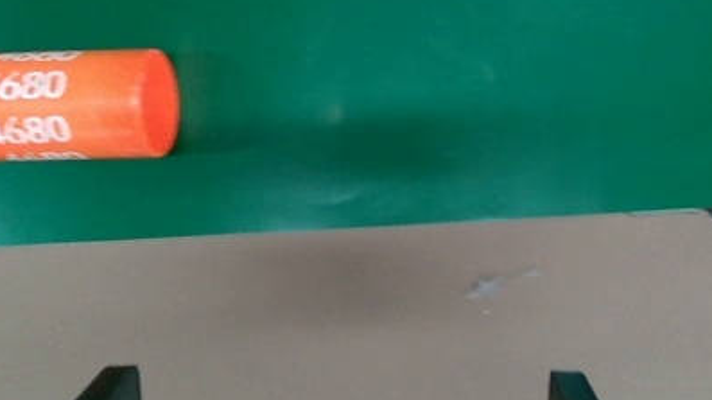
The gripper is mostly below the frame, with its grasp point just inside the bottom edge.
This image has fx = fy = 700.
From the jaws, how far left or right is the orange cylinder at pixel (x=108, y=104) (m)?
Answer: left by 0.102 metres
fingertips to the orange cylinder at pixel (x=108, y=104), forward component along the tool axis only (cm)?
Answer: 11.9 centimetres
